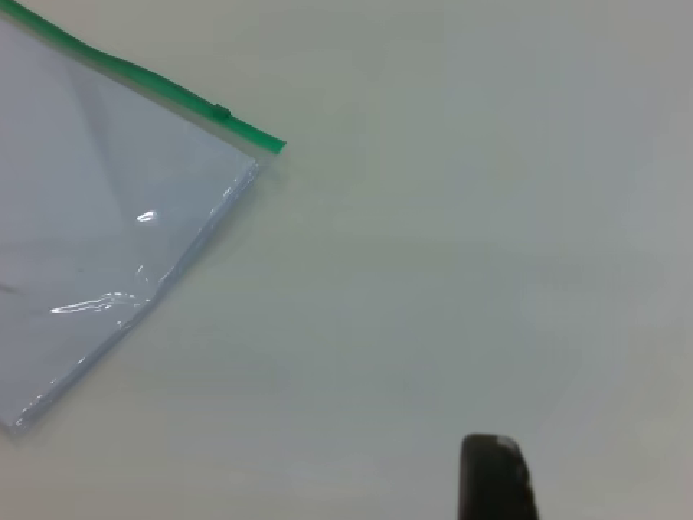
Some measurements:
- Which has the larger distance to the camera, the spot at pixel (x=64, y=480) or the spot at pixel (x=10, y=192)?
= spot at pixel (x=10, y=192)
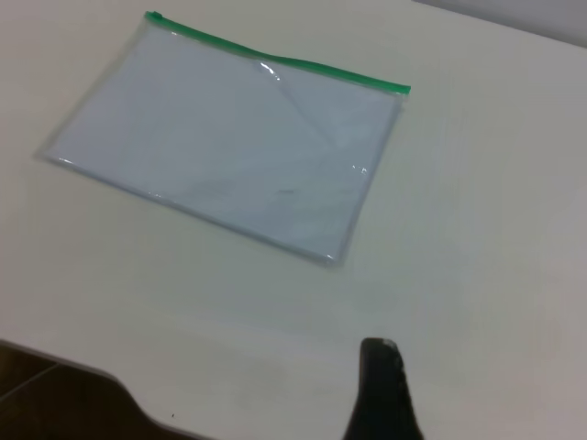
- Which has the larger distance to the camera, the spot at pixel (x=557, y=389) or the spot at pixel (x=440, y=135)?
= spot at pixel (x=440, y=135)
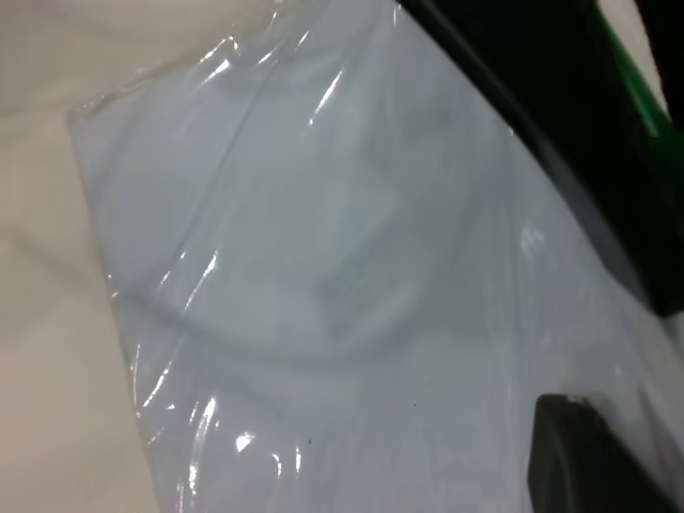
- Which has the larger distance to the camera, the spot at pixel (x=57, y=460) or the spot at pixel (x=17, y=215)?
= spot at pixel (x=17, y=215)
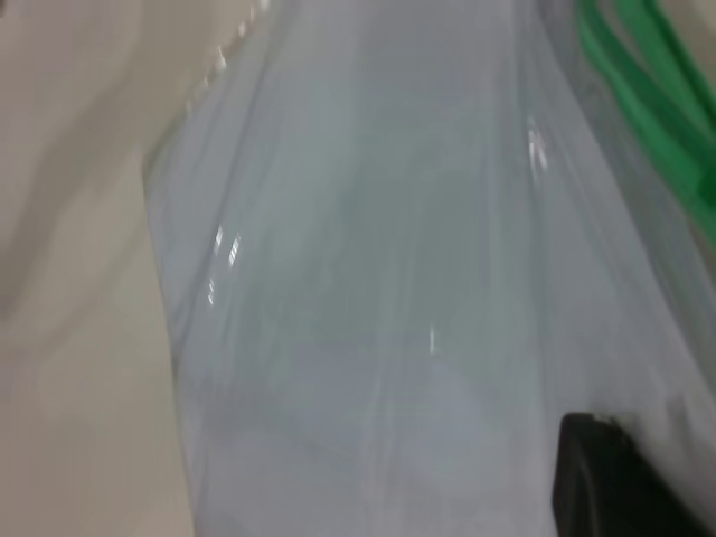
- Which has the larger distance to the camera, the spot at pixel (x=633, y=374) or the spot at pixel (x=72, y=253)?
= spot at pixel (x=72, y=253)
